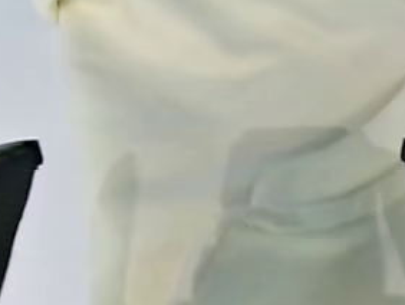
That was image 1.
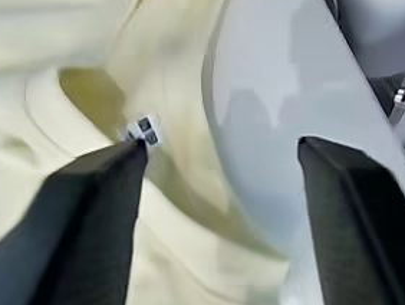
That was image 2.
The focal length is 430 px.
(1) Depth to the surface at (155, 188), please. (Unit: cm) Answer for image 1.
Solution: 15.9 cm
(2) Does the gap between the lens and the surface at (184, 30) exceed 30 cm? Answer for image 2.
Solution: no
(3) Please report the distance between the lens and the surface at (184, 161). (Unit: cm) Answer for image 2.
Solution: 18.4 cm
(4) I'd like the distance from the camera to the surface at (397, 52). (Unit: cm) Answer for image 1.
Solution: 16.2 cm
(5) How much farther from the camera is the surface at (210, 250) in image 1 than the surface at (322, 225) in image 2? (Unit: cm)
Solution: 5.9 cm
